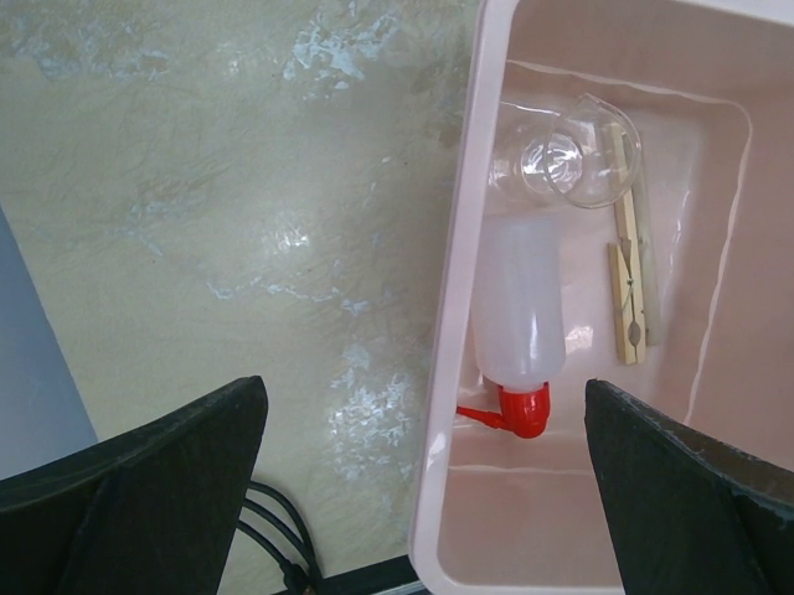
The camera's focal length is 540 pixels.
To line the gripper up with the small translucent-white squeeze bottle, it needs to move 4.9 cm to the right.
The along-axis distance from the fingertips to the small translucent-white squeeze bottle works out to 13.4 cm.
